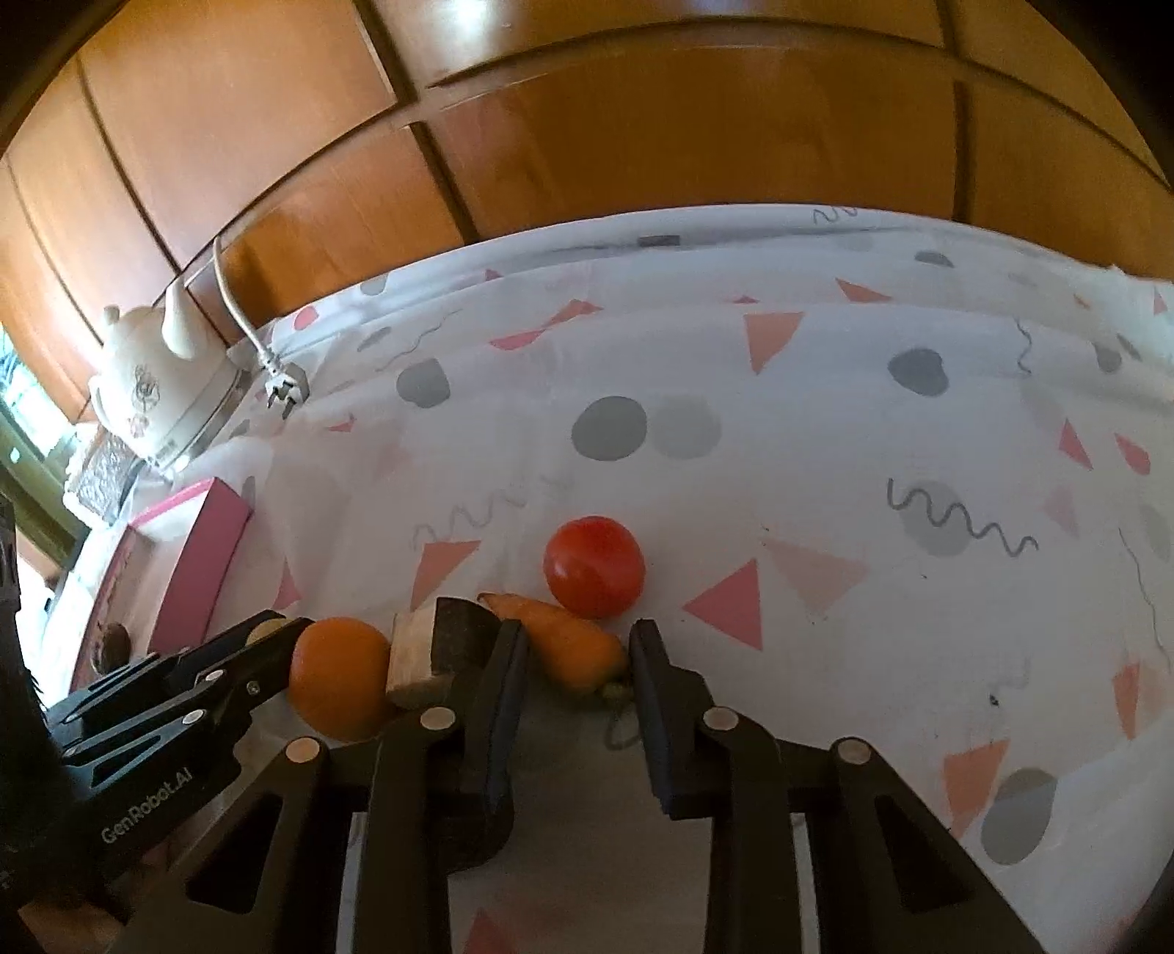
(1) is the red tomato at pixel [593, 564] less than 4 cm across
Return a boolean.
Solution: true
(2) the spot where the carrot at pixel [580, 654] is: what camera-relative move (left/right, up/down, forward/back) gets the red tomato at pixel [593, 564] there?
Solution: 0.4 cm to the left, then 2.2 cm down, then 1.3 cm back
